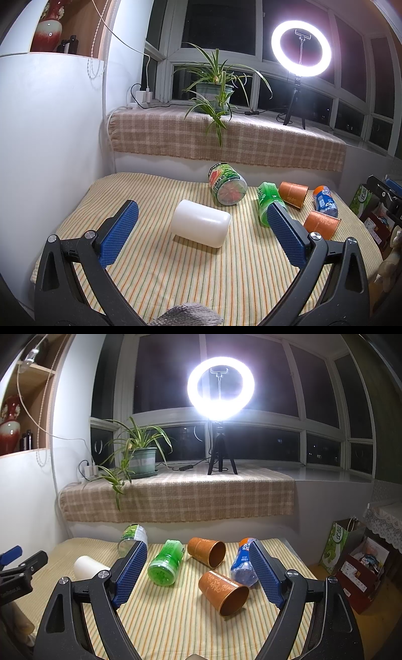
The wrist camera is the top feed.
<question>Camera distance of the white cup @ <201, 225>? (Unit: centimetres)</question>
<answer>24.3 cm.</answer>
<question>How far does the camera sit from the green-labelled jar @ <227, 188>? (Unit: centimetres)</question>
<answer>36.1 cm.</answer>
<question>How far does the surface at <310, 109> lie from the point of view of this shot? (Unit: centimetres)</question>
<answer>113.1 cm.</answer>
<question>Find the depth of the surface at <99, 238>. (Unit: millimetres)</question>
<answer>60 mm.</answer>
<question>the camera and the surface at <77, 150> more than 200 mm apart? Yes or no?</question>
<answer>Yes.</answer>
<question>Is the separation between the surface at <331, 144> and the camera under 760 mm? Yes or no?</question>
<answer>Yes.</answer>
